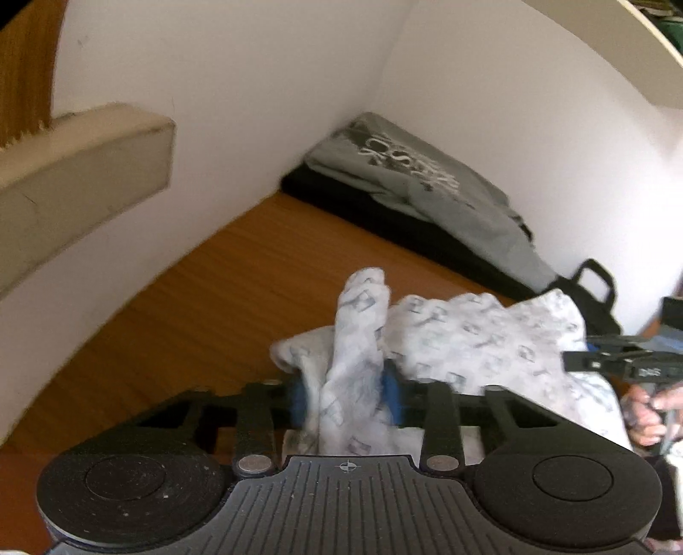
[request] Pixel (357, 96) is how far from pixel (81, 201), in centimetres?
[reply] 48.2 cm
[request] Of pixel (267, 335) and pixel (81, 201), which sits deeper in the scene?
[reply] pixel (267, 335)
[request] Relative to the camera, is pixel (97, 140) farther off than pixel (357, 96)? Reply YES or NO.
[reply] NO
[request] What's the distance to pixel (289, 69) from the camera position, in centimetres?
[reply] 20.8 cm
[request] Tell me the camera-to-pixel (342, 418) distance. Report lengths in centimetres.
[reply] 11.5 cm
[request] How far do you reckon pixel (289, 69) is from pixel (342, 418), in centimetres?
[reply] 24.4 cm
